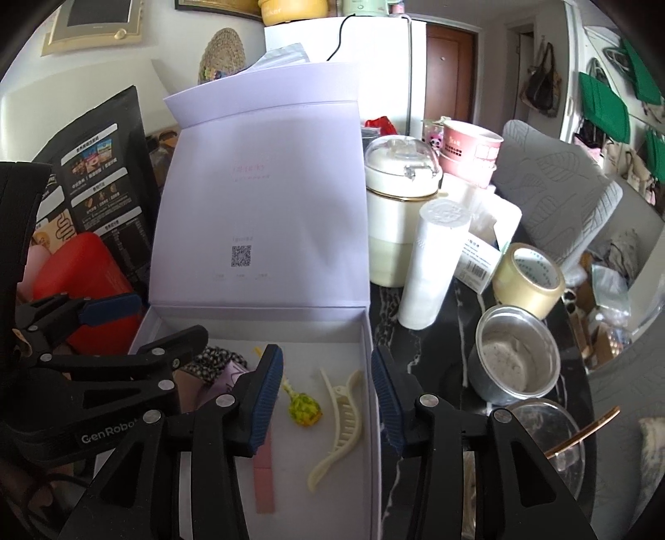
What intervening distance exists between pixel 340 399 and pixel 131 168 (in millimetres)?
303

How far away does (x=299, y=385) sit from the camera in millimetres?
218

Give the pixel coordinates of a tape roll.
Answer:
(529, 278)

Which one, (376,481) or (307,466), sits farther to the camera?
(307,466)

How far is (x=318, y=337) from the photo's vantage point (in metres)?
0.241

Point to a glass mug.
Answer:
(548, 440)

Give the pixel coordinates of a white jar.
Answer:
[400, 208]

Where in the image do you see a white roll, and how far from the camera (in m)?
(432, 266), 0.199 m

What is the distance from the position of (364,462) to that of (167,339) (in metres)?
0.163

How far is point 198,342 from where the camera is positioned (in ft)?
0.457

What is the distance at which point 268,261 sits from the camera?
0.706ft

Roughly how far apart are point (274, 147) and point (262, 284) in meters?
0.138

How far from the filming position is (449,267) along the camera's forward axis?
20.0 cm

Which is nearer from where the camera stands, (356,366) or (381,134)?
(356,366)

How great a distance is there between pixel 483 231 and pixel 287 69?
0.277m

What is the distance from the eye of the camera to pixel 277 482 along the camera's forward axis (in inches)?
6.15

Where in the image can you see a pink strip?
(264,478)

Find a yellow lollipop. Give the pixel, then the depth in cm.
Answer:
[306,409], 18.2 cm

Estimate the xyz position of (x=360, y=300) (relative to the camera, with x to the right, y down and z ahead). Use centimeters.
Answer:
(2.8, 1.3, 20.9)

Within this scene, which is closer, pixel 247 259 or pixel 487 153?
pixel 247 259

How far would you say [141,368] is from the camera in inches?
3.33

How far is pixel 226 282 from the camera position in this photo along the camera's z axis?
21.6 centimetres

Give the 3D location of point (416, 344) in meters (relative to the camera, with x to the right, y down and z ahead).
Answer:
(0.092, 0.062, 0.246)
